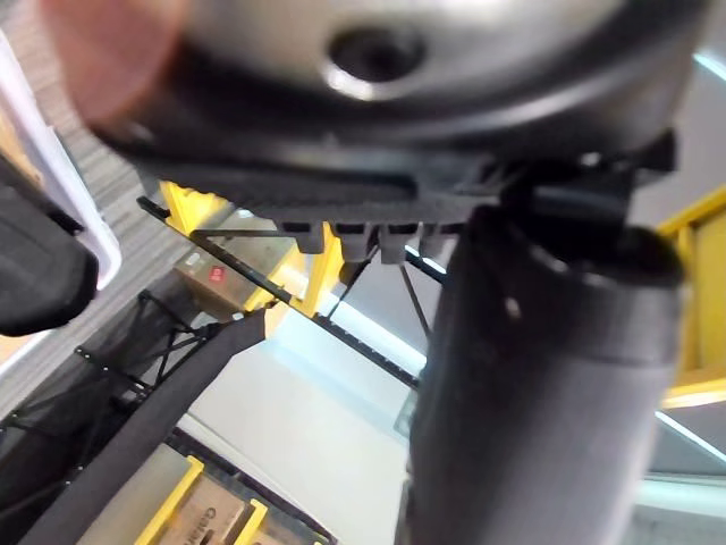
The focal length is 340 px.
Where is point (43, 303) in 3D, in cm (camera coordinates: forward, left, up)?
(37.5, 37.7, -1.2)

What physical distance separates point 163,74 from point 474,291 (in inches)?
1.95

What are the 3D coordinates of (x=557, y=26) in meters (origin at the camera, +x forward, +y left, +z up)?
(0.036, -0.019, 0.028)

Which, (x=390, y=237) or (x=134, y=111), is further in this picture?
(x=390, y=237)

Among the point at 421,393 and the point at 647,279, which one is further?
the point at 421,393

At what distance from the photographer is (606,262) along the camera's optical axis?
0.136 ft

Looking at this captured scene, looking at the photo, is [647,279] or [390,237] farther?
[390,237]

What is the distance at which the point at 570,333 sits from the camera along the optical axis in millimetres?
41

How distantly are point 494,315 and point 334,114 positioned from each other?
34 millimetres

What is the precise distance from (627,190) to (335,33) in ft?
0.13

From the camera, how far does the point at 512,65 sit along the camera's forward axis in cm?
3.8

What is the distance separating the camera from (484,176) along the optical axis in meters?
0.05

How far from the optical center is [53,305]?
1.271 ft

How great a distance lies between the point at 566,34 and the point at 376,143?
0.02 meters

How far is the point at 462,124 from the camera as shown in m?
0.04

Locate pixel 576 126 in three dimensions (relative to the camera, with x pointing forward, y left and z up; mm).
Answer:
(42, -25, 21)

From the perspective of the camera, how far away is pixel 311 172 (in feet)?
0.16

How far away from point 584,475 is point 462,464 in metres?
0.02

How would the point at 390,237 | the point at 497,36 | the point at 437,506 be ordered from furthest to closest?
the point at 390,237
the point at 437,506
the point at 497,36

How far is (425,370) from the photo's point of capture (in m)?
0.07

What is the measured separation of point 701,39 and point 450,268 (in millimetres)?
41

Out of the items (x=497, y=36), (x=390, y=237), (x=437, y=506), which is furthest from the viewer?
(x=390, y=237)

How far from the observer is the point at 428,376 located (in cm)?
6.3
